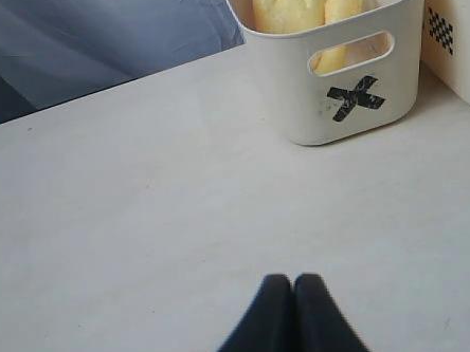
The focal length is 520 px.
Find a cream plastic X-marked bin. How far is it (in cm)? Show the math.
Pixel: (312, 108)
Endpoints: (247, 43), (420, 43)
Size in the image = 420 - 247 = 173 px
Physical size ~ 16.3 cm
Distance = focal length * physical size / size in the image = 520 * 16.3 / 173 = 49.0 cm
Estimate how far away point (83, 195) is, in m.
0.56
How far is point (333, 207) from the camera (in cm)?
48.6
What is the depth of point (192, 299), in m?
0.45
